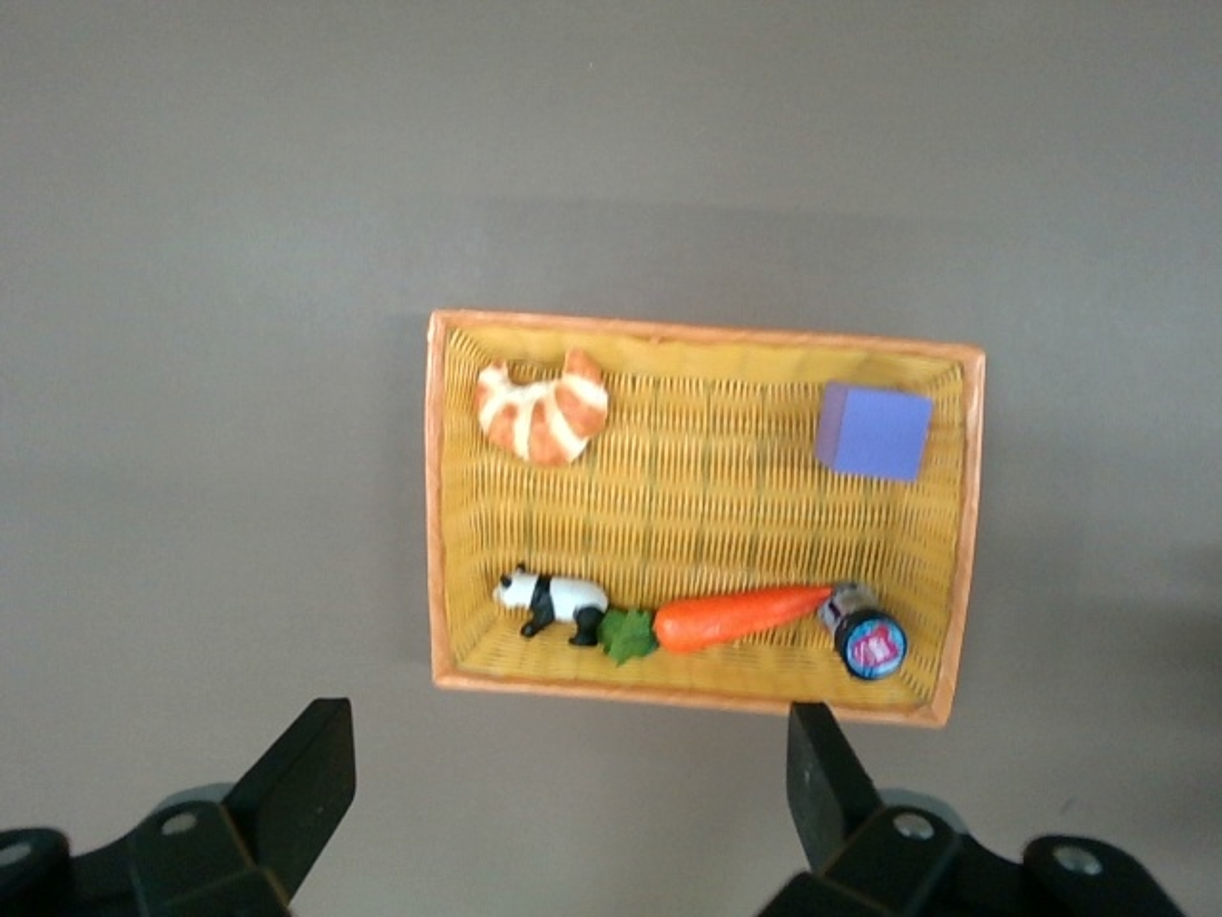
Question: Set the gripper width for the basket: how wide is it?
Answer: 28 cm.

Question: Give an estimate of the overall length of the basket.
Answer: 40 cm.

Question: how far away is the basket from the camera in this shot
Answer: 60 cm.

